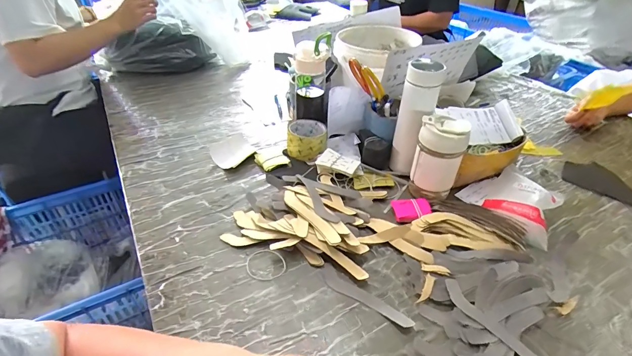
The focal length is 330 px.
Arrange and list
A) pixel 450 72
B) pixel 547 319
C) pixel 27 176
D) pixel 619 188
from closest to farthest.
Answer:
pixel 547 319 < pixel 619 188 < pixel 450 72 < pixel 27 176

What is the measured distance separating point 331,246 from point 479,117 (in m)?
0.449

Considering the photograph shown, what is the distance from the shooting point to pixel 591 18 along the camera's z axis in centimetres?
199.0

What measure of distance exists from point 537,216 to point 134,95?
3.572 feet

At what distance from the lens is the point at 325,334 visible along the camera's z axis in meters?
0.436

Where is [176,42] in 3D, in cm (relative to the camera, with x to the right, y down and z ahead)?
(-45.9, -44.6, 109.6)

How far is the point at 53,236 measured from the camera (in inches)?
37.96

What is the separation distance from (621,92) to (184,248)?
3.225 ft

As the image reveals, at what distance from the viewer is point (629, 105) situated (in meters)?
0.905

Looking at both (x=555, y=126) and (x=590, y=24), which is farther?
(x=590, y=24)

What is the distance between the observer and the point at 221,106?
0.950 meters

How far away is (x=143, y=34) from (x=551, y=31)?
7.701 ft

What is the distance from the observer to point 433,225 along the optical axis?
56.6cm

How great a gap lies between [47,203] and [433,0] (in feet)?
4.991

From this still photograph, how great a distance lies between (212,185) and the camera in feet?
2.204

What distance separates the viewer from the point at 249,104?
3.210 feet

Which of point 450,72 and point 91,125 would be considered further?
point 91,125

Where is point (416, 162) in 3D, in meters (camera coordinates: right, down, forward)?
(0.186, -0.029, 0.617)

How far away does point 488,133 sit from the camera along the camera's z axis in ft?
2.290

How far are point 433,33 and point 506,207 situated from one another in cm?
105.1

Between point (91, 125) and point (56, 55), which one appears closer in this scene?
point (56, 55)

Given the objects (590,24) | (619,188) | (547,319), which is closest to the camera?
(547,319)

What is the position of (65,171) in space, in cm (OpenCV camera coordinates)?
(-78.2, -2.1, 104.1)
